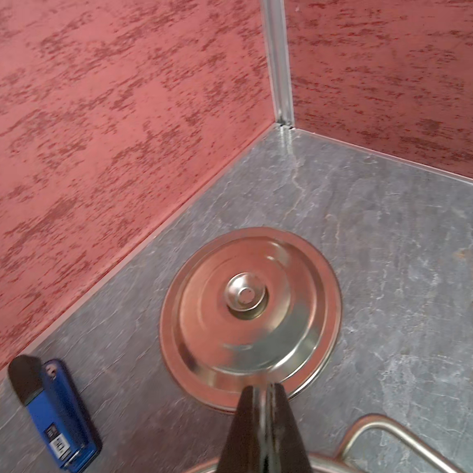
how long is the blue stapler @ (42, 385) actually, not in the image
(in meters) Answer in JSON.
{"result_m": 0.148}

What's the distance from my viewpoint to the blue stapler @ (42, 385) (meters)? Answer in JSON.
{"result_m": 0.336}

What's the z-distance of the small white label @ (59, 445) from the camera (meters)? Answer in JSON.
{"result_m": 0.304}

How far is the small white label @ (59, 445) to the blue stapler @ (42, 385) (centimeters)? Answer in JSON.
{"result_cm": 7.1}

